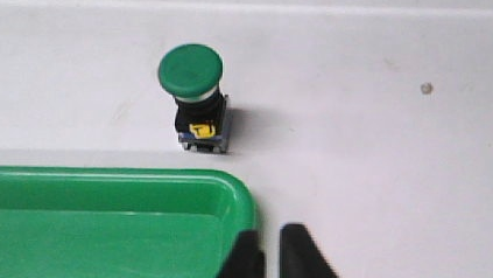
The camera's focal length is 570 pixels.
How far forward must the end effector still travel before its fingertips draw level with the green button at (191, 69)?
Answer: 214mm
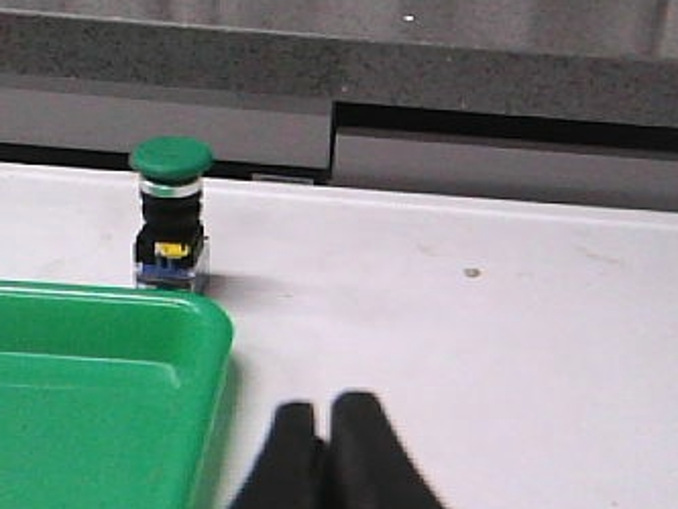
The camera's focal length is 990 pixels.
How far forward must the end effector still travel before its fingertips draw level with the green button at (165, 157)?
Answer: 334mm
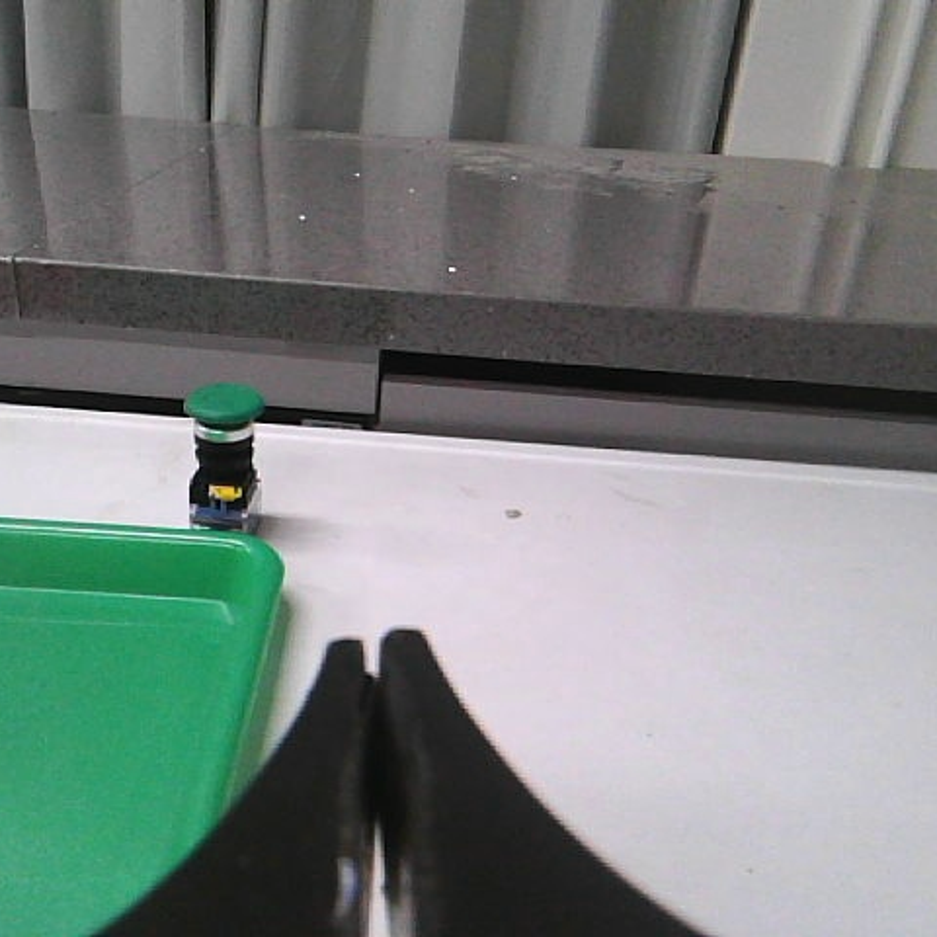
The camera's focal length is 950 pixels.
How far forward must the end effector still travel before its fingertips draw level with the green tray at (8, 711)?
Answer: 218mm
